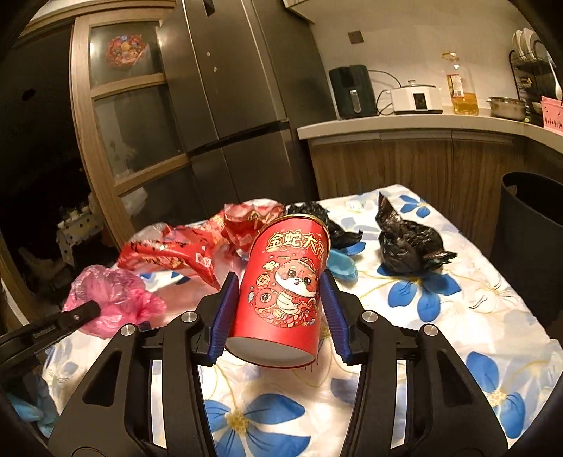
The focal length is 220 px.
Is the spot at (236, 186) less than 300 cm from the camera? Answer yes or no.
Yes

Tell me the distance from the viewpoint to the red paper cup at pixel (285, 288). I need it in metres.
0.105 m

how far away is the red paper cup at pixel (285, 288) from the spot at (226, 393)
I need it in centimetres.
12.1 cm

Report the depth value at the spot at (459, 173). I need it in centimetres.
57.6 cm

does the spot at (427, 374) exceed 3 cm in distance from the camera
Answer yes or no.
Yes

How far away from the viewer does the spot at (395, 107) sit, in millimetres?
821 mm

